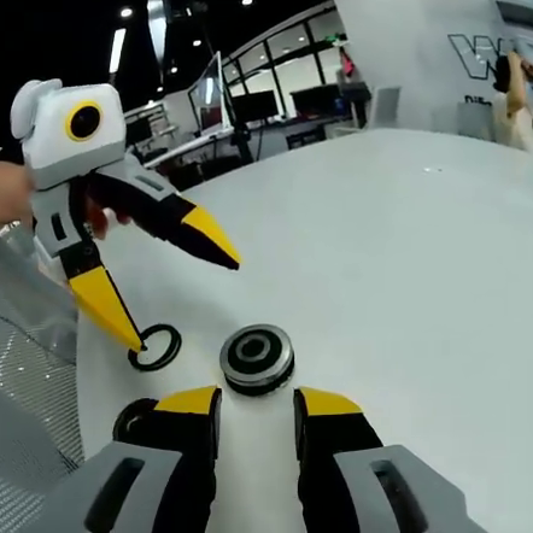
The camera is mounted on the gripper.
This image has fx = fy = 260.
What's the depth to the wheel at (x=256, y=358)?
~5.1 in.

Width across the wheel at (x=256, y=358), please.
~1.6 in.

